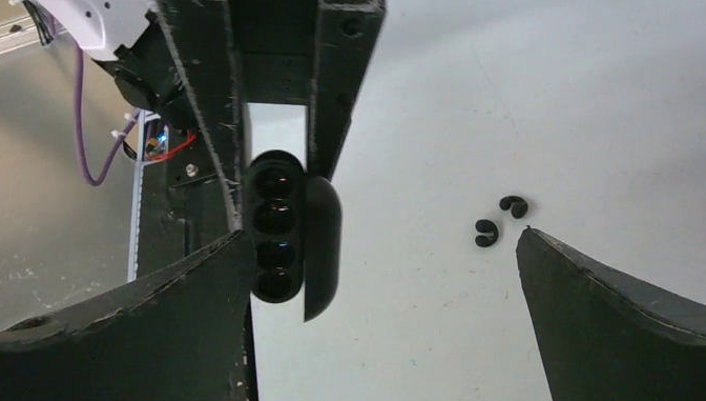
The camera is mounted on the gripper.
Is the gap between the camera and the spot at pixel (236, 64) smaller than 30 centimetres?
Yes.
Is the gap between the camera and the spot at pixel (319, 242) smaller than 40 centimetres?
Yes.
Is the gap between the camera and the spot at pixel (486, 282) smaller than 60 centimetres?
Yes.
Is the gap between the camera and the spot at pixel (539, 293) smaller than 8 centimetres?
No.
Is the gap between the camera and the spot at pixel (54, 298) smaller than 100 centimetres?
Yes.
